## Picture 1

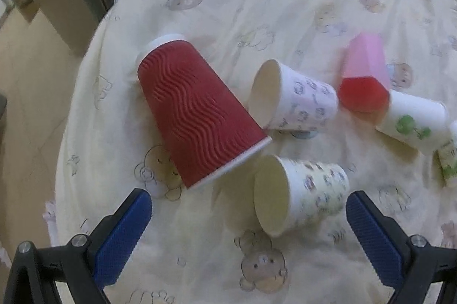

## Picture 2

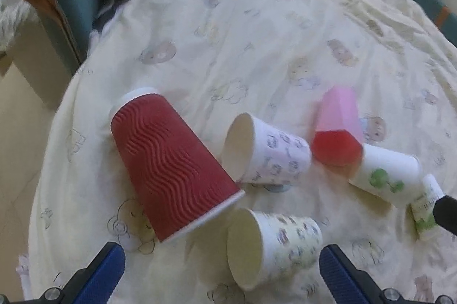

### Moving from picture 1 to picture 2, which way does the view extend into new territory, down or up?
Up

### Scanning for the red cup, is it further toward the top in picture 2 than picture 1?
No

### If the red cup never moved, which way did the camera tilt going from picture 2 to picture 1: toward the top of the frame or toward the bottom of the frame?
Toward the bottom of the frame

